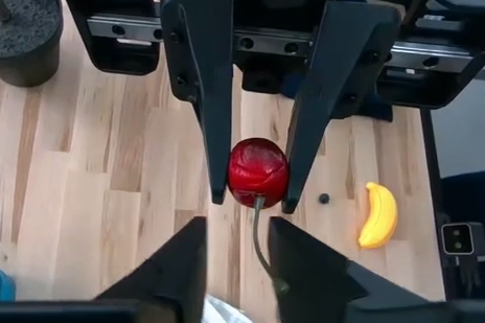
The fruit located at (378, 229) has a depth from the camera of 0.46 meters.
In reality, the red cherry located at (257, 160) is 0.02 meters wide.
